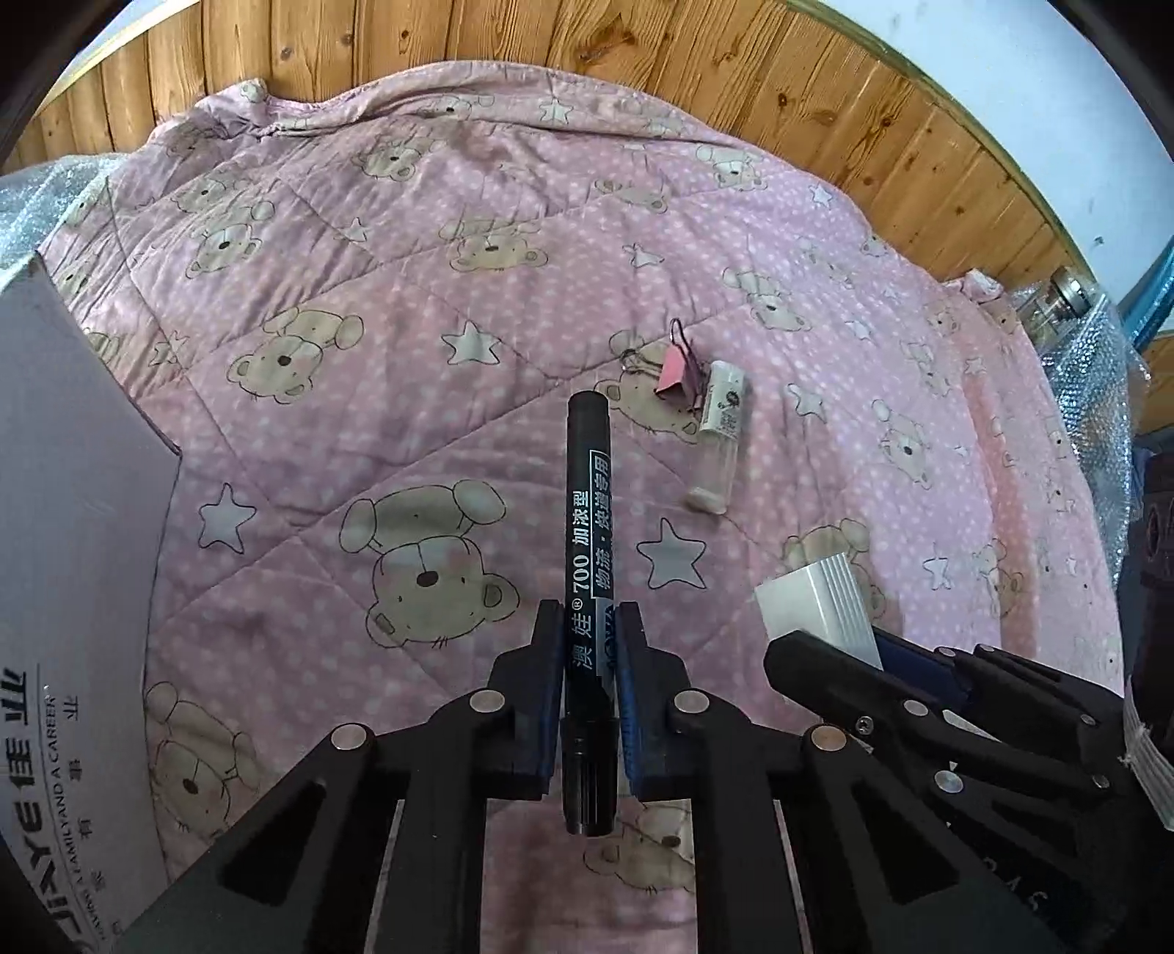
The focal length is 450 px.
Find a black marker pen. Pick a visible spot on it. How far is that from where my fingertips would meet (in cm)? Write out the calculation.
Where the fingertips would meet: at (586, 615), depth ≈ 13.1 cm
Black marker pen: at (585, 514), depth ≈ 12.9 cm
Forward = object depth - fingertip depth = 12.9 - 13.1 = -0.2 cm
Right of the fingertips ≈ 0.0 cm
Down from the fingertips ≈ -3.0 cm
Total distance = √(forward² + right² + down²) = √((-0.2)² + 0.0² + (-3.0)²) = 3.0 cm
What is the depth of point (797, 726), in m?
0.150
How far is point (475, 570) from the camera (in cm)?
15.1
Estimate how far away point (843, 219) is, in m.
0.325
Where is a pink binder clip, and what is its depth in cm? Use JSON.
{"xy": [678, 375], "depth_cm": 19.6}
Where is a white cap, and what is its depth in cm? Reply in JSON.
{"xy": [822, 602], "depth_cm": 11.2}
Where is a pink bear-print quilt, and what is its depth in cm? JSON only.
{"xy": [441, 293], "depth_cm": 20.0}
